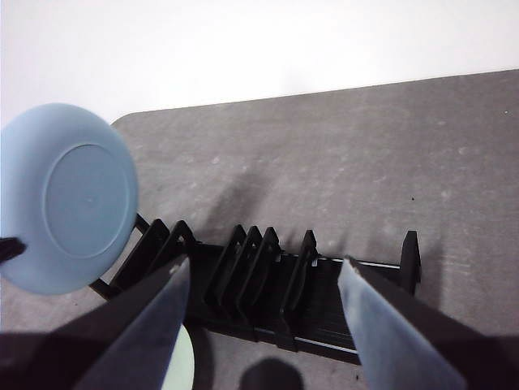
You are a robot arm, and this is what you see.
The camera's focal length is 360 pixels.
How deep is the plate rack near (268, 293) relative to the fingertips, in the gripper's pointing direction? Roughly 27.8 cm.
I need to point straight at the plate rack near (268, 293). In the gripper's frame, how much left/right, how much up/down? Right by 0.2 cm, then down by 21.1 cm.
